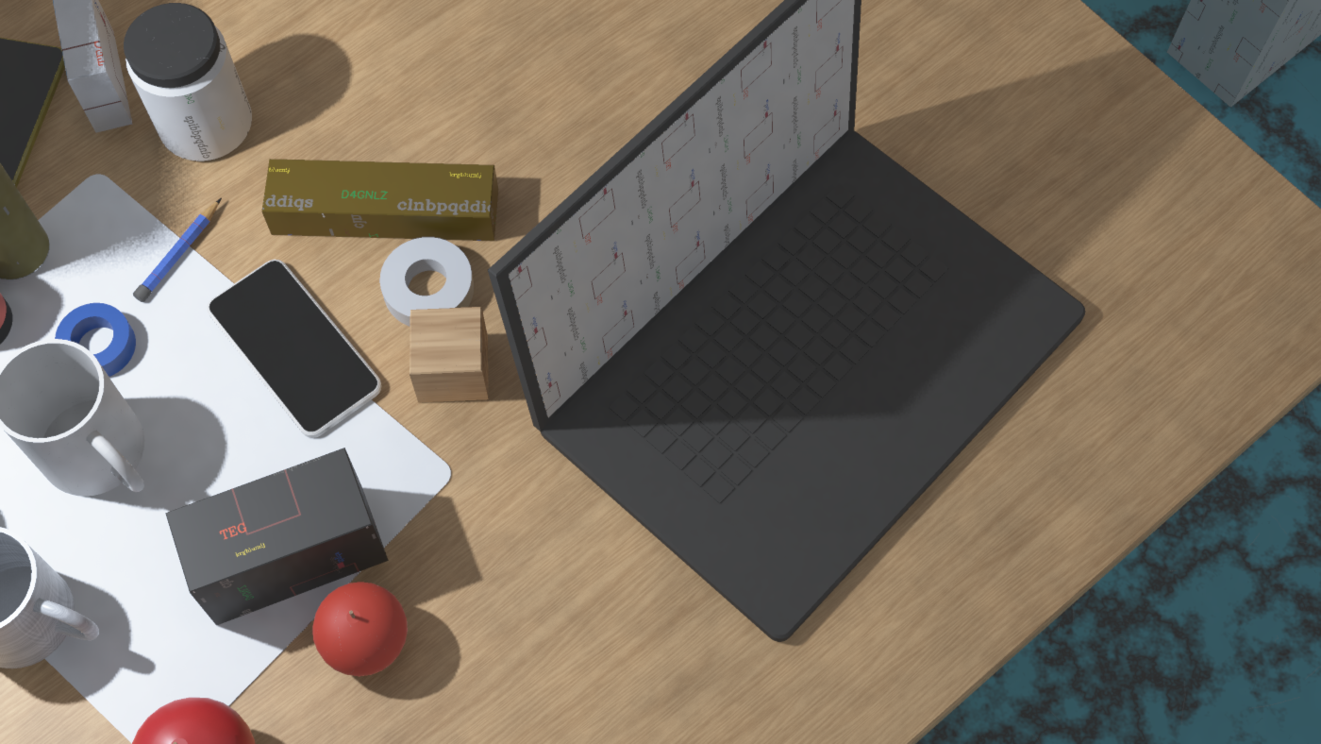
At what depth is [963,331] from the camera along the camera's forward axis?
1.305 m

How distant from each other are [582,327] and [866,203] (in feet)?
0.900

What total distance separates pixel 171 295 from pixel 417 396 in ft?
0.710

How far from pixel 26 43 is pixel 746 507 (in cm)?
71.1

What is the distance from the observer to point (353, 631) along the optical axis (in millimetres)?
1160

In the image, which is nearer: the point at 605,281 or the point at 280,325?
the point at 605,281

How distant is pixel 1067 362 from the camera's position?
1308 millimetres

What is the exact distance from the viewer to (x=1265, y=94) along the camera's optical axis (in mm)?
2233

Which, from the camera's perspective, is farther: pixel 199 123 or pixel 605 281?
pixel 199 123

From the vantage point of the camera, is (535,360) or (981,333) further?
(981,333)

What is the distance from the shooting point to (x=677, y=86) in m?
1.411

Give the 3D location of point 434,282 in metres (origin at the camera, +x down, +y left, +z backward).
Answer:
(-0.069, 0.175, -1.335)

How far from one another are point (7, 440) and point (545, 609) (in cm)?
42.3

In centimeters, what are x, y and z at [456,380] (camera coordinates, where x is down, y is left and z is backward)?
(0.7, 14.9, -126.0)

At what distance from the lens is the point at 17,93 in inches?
55.01

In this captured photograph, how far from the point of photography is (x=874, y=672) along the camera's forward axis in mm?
1208

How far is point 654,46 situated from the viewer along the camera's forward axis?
142.8 centimetres

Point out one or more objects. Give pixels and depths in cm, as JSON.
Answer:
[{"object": "mug", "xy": [39, 608], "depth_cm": 115.0}, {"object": "cube", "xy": [448, 354], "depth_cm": 125.2}]
